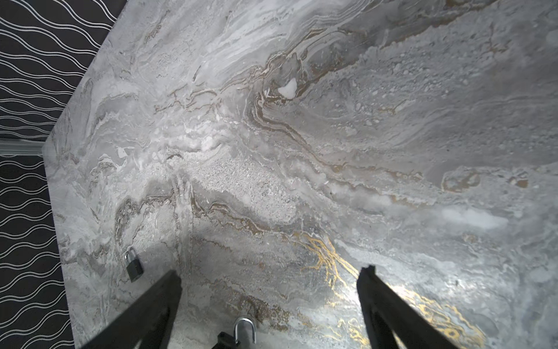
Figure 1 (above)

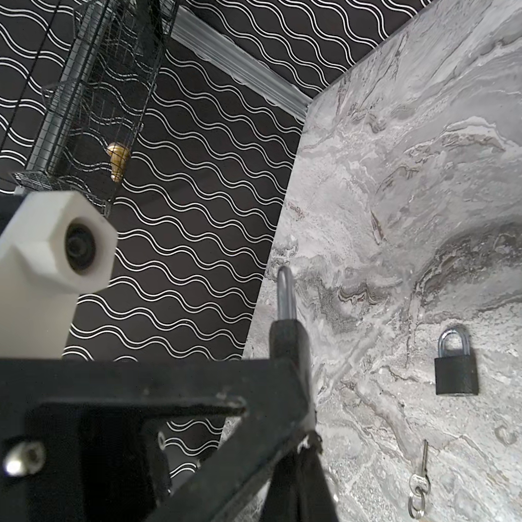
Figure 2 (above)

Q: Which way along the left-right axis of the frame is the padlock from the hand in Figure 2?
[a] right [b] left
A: a
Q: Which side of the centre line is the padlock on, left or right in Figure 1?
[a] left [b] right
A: a
